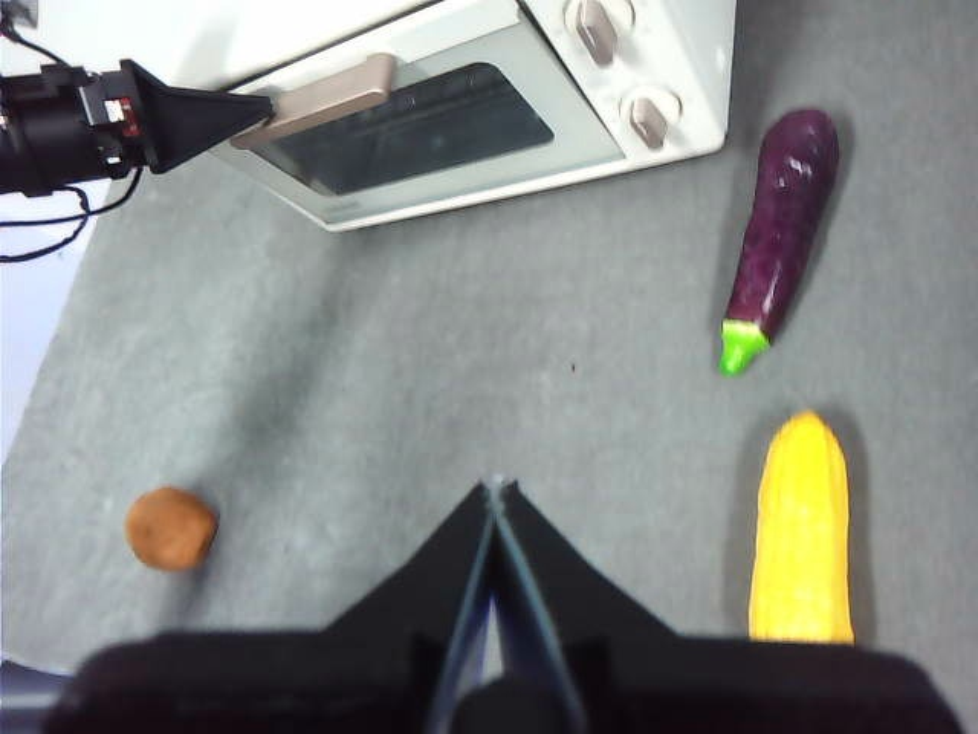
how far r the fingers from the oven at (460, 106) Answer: 37.3 cm
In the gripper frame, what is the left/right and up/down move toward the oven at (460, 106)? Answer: 2.5 cm to the left / 6.7 cm up
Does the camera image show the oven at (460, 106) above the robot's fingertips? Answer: yes
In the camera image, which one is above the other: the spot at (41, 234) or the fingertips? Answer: the spot at (41, 234)
